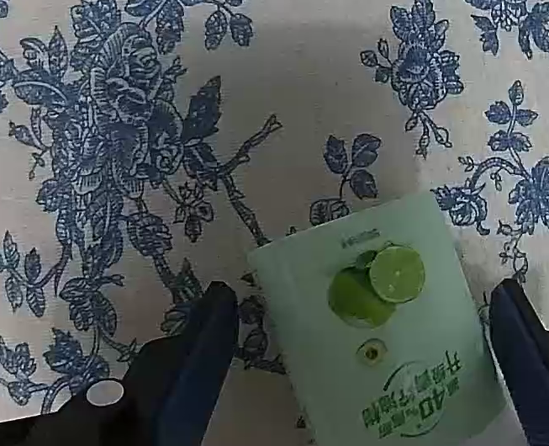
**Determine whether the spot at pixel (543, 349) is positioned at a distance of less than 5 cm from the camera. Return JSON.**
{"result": false}

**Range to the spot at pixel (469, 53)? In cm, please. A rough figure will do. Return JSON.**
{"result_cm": 15}

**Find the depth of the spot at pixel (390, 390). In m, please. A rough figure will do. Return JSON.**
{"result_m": 0.10}

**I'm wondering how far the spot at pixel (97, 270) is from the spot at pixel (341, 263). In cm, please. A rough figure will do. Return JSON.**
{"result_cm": 8}

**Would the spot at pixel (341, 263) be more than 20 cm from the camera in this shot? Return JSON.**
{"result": false}

